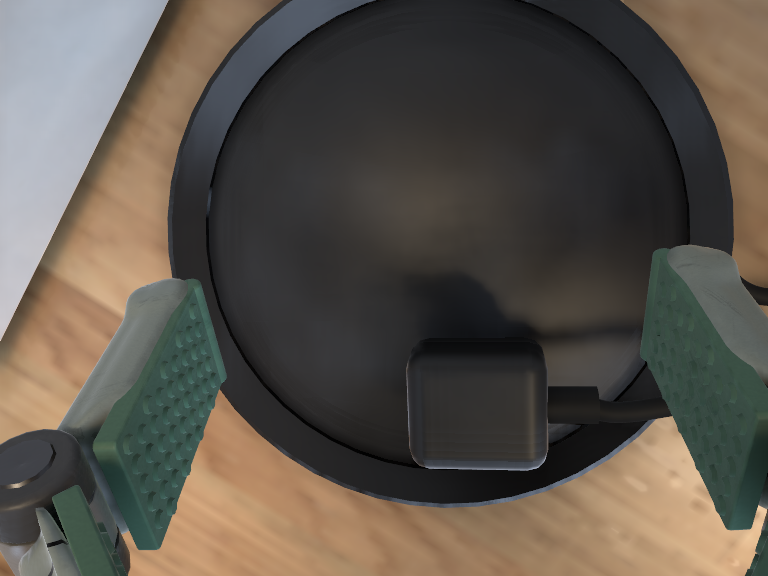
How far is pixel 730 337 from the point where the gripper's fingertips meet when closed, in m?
0.053

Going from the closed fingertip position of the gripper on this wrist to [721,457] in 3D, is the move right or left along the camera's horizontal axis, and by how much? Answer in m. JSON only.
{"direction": "right", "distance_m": 0.042}

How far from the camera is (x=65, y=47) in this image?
19.4cm

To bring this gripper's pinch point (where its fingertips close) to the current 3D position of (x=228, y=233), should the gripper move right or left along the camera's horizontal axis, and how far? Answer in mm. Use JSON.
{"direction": "left", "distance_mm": 61}

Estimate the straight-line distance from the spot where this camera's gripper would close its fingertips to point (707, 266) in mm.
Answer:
51

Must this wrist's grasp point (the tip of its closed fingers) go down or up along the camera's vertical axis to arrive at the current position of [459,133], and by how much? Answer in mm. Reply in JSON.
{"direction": "up", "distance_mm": 57}

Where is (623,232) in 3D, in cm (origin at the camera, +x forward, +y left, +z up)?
(22.7, -7.6, 1.8)

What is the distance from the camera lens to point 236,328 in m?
0.249

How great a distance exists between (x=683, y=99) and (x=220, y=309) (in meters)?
0.164

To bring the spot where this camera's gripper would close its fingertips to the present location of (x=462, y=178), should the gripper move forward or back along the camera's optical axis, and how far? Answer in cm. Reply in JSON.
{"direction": "forward", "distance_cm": 9.4}

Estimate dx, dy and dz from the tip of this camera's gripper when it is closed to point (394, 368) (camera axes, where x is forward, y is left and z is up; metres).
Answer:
(0.108, 0.004, -0.020)

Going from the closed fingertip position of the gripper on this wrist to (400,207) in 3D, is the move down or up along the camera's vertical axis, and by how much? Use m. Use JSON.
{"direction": "up", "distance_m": 0.034}

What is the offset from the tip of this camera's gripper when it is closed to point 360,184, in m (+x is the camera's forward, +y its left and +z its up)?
(0.098, 0.016, 0.042)

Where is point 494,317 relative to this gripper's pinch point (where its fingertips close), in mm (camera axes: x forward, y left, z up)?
(101, -29, -2)

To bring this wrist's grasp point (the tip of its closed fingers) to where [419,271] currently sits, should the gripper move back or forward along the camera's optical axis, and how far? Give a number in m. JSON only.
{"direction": "forward", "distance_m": 0.101}

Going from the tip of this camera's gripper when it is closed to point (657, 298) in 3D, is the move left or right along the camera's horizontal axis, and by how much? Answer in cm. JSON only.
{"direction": "right", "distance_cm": 4.2}

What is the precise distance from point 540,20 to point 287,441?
0.529ft

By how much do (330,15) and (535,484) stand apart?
167 mm

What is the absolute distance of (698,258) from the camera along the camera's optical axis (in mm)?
123

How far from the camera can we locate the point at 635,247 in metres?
0.227
